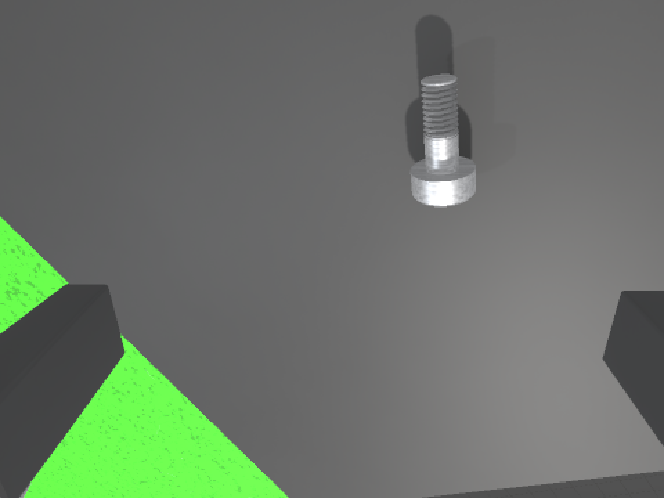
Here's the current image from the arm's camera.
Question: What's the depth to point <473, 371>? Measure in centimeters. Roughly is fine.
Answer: 23

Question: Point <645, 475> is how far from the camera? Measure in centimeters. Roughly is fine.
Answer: 112

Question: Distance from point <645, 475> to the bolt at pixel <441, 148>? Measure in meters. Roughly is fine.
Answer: 1.34

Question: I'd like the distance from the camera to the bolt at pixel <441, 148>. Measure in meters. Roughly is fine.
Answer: 0.16

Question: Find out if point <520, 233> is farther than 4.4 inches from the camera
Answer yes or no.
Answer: yes

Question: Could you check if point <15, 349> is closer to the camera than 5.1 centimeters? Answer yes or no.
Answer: no

